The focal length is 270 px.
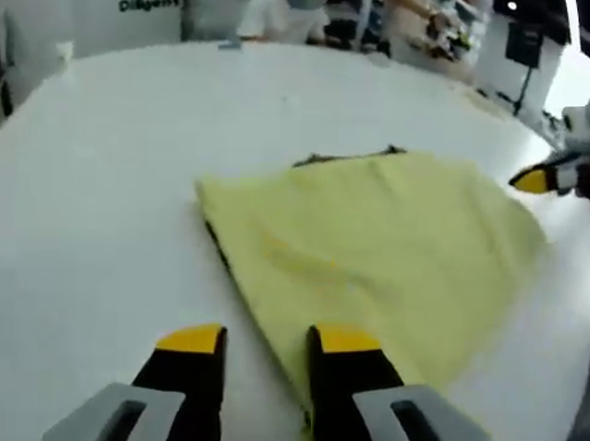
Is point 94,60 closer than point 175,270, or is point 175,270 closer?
point 175,270

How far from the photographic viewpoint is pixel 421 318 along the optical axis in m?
0.158

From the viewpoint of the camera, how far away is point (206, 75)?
0.441 meters

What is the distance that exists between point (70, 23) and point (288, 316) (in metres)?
2.600

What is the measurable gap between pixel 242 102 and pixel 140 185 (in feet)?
0.735

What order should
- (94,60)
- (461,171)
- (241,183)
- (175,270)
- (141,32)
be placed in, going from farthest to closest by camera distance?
(141,32)
(94,60)
(461,171)
(241,183)
(175,270)

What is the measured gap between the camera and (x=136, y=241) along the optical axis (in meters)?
0.165

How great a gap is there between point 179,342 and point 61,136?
326 mm

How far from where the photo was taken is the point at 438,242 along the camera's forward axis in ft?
0.691

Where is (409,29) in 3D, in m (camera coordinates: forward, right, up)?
(1.133, 0.678, 1.047)

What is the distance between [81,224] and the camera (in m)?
0.160

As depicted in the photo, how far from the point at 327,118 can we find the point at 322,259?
0.269 m

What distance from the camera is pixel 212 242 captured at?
0.591 ft

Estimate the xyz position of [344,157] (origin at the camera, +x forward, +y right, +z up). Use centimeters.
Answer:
(27.2, 5.2, 6.5)

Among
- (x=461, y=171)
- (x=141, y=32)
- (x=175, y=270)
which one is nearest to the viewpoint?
(x=175, y=270)

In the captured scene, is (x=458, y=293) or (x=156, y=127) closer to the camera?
(x=458, y=293)

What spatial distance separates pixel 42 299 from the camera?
0.365ft

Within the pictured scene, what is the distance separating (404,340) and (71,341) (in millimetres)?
199

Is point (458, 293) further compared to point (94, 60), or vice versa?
point (94, 60)

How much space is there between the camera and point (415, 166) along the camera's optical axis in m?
0.290

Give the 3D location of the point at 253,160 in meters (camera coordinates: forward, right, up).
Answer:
(0.259, -0.041, 0.059)

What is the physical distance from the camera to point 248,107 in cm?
35.1
